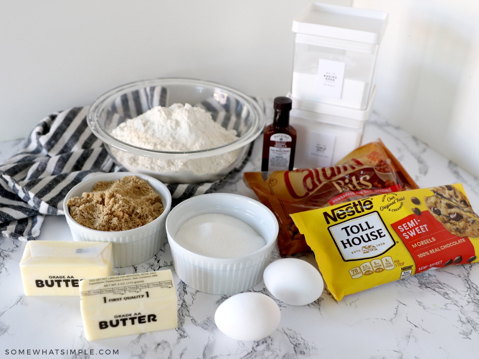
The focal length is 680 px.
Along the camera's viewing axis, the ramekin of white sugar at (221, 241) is 66.6 cm out.
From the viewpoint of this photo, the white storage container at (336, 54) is 74.7 cm away.
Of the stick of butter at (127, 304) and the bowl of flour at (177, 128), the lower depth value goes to the stick of butter.
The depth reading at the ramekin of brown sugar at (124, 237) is 66.2 cm.
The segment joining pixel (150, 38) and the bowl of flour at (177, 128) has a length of 16.6 cm.
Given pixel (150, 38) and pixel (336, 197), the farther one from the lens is pixel (150, 38).
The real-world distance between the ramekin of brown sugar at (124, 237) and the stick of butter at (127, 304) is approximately 8.4 cm.
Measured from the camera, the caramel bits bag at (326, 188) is 74.4 cm away.
